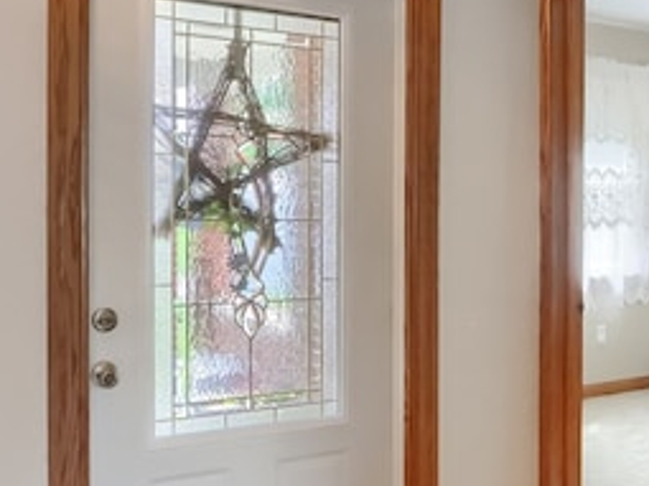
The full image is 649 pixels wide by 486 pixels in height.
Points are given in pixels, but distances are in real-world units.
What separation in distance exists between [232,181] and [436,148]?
605 millimetres

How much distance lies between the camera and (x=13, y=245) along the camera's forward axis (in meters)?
2.01

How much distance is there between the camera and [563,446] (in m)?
2.59

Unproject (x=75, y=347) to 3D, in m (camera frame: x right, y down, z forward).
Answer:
(-0.58, 0.24, 2.07)

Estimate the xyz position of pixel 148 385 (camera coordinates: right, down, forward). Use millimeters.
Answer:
(-435, 364, 2215)

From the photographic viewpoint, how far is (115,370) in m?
2.18

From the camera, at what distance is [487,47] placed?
2.41 m

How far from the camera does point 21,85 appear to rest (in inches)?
78.3

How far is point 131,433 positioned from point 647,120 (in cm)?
388

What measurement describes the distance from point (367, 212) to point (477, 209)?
363 mm

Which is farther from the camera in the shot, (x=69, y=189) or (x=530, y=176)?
(x=530, y=176)

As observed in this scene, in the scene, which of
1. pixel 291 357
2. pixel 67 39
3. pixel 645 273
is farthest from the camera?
pixel 645 273

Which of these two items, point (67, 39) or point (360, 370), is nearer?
point (67, 39)

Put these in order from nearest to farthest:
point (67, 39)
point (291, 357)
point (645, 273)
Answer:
point (67, 39), point (291, 357), point (645, 273)

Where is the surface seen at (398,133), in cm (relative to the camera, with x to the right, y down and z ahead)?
(23, -34, 237)

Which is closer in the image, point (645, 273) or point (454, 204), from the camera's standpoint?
point (454, 204)

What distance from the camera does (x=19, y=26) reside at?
1977 mm

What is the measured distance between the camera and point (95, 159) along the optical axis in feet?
6.94

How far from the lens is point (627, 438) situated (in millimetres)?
4055

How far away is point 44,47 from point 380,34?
905 mm

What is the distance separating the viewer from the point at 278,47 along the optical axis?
2.26 metres

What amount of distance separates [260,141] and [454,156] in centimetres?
59

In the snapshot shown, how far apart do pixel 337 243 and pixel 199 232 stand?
0.39 meters
